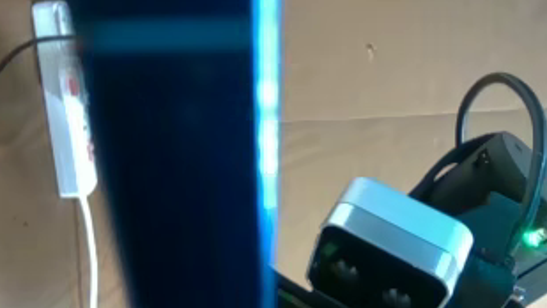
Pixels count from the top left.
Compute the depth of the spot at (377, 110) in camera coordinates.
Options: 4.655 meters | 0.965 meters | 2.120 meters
0.965 meters
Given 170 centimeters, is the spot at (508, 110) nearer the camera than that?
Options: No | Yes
Yes
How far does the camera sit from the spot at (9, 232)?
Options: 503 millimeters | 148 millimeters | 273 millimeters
503 millimeters
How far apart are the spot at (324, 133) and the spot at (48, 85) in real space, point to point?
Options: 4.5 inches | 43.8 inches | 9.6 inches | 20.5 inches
20.5 inches
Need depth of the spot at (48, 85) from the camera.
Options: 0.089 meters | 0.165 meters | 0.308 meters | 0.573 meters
0.573 meters
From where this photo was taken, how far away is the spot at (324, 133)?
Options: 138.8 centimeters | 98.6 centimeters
98.6 centimeters
